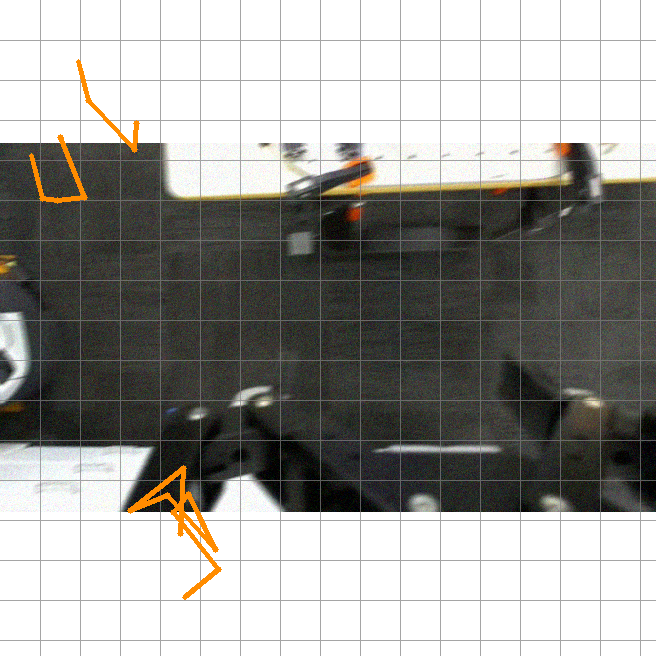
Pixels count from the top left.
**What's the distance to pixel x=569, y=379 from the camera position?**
Around 4.8 ft

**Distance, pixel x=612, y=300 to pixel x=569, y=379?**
Around 1.1 ft

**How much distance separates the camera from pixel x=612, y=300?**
Around 4.7 ft

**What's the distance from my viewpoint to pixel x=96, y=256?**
Around 5.0 ft

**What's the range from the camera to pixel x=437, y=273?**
Around 4.8 ft

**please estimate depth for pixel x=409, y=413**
Around 4.9 ft

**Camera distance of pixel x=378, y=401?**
Around 4.9 ft

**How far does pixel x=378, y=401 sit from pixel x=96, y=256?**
Around 4.2 ft

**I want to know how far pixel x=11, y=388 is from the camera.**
Around 4.4 ft

